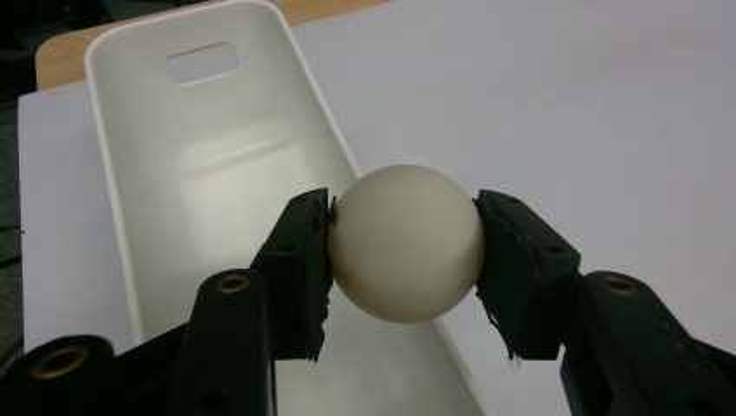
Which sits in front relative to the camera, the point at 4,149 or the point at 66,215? point at 66,215
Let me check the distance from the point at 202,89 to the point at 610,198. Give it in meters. 0.282
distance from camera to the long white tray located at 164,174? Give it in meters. 0.244
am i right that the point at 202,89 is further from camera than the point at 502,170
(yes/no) no
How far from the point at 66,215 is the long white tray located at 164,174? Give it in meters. 0.072
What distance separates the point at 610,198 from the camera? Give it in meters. 0.262
